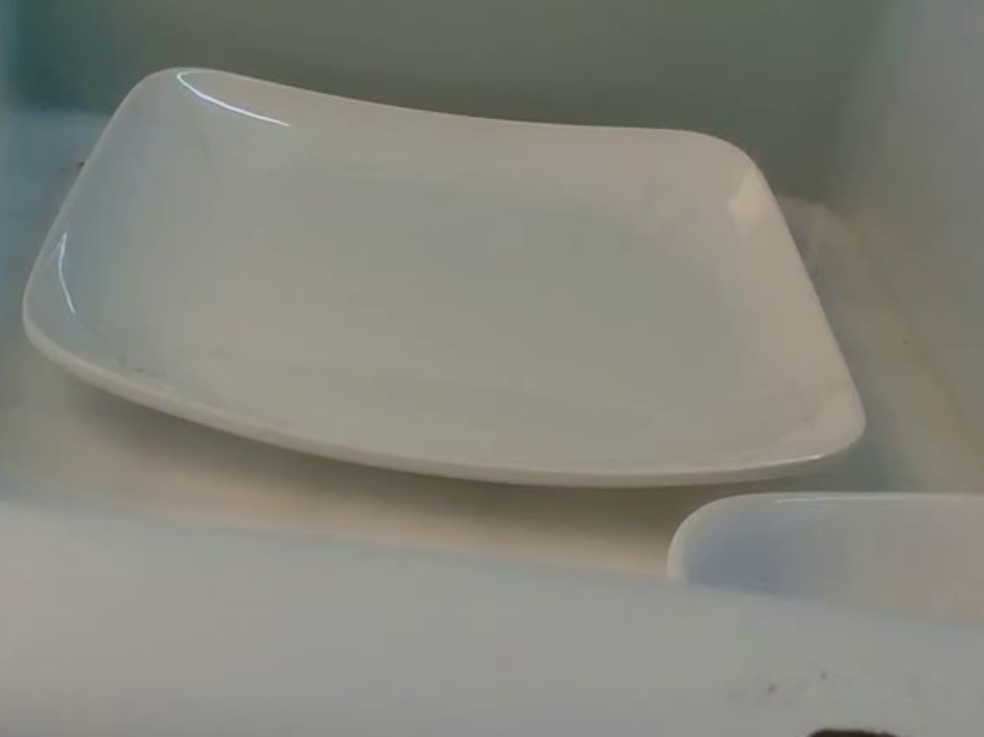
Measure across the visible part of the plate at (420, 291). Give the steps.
Real size: about 25.2 cm
Edge pixels: (49, 237), (833, 338)
Size in the image = sqrt((833 - 49)^2 + (338 - 237)^2) = 790 px
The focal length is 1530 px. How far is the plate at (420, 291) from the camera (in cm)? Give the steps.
Depth = focal length * real size / size in the image = 1530 * 25.2 / 790 = 48.8 cm
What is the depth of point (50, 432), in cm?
40.9
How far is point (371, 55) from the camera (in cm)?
57.3
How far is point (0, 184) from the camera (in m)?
0.526
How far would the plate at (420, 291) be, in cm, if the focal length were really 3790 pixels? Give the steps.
Depth = focal length * real size / size in the image = 3790 * 25.2 / 790 = 120.9 cm
